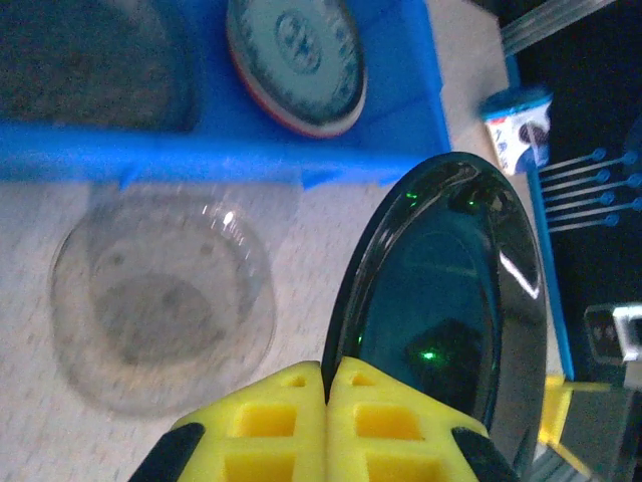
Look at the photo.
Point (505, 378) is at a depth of 17.6 cm.
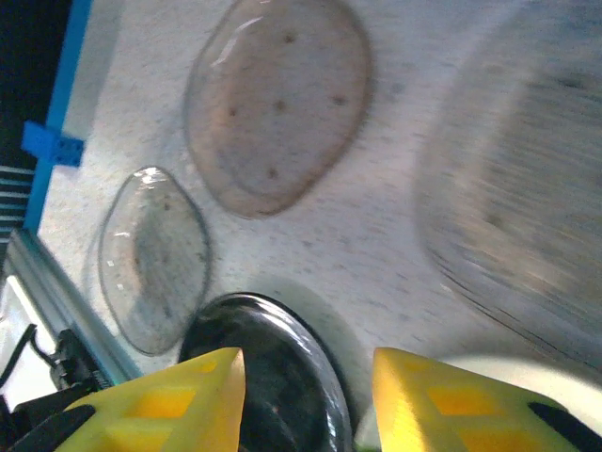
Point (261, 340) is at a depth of 23.9 cm.
